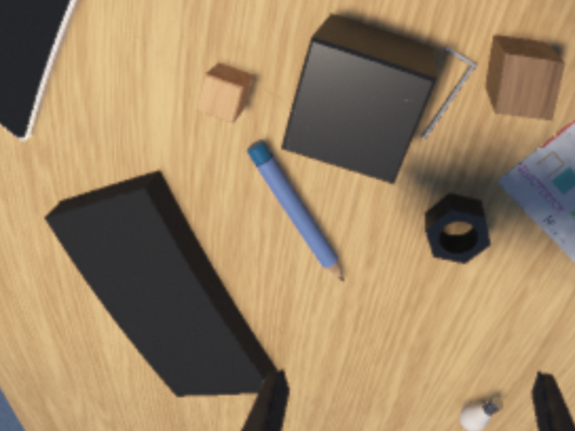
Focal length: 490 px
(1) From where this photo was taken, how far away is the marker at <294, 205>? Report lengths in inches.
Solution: 10.4
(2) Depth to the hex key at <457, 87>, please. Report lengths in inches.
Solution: 8.5
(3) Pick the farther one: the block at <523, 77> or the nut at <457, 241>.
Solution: nut
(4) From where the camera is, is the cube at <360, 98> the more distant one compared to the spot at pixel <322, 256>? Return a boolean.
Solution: False
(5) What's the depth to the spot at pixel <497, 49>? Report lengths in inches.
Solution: 7.4
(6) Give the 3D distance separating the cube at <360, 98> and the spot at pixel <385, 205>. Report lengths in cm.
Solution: 9.5
